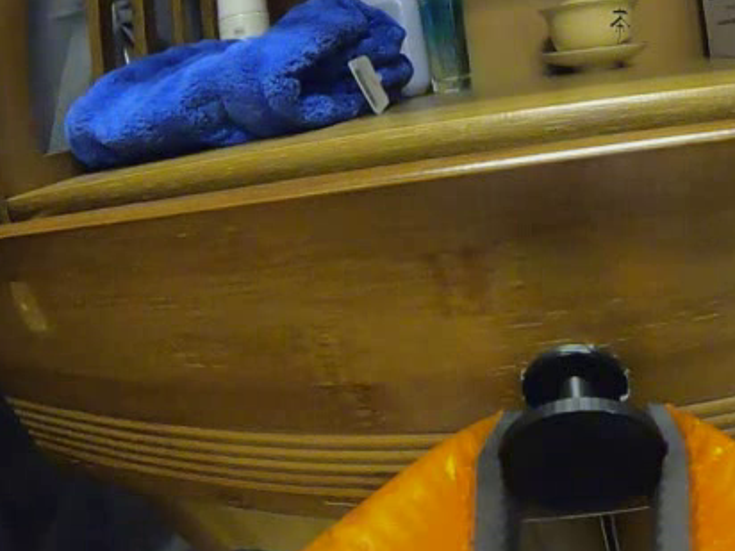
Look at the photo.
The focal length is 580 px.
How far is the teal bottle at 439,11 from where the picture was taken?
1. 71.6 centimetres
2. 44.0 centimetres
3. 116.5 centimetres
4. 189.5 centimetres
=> 2.
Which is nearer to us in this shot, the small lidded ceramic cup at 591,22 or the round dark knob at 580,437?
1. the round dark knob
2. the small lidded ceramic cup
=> 1.
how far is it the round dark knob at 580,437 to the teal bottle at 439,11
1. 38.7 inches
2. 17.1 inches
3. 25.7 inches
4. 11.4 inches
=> 2.
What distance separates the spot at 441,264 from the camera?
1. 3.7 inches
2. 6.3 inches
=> 2.
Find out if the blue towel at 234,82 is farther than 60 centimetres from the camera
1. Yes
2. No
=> 2.
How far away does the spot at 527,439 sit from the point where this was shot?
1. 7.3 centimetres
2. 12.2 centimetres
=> 2.
